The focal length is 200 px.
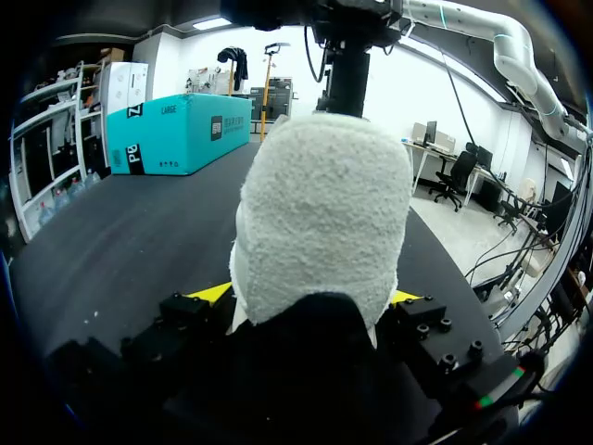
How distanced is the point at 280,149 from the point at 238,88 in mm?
2779

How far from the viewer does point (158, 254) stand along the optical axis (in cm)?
14.3

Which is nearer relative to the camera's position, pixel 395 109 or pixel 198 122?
pixel 198 122

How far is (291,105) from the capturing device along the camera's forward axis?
2486 mm

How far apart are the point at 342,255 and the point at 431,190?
142.89 inches

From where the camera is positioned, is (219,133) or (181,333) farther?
(219,133)

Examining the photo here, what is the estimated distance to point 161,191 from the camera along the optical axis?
0.254 meters

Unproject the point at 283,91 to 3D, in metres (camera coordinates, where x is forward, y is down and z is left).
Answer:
(2.259, -1.695, 0.279)

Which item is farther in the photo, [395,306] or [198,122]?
[198,122]

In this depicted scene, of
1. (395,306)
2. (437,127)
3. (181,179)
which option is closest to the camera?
(395,306)

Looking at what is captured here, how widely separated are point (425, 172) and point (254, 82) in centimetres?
341.2

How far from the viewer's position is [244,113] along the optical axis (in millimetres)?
536

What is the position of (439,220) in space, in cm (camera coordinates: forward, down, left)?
(207.7, 5.7, -175.6)

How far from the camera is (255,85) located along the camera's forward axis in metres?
2.387

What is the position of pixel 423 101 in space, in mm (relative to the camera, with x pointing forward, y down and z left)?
(2493, -1998, -2102)

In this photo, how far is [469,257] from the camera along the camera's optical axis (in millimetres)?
1446

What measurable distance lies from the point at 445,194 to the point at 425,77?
210.1cm

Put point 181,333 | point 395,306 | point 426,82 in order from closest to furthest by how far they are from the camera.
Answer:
point 181,333 → point 395,306 → point 426,82

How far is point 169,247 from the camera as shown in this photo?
0.507 ft

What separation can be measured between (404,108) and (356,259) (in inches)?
140.13

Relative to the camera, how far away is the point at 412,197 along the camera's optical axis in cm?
259.9

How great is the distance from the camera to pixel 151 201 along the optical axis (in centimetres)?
22.2

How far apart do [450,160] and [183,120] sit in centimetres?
338.3
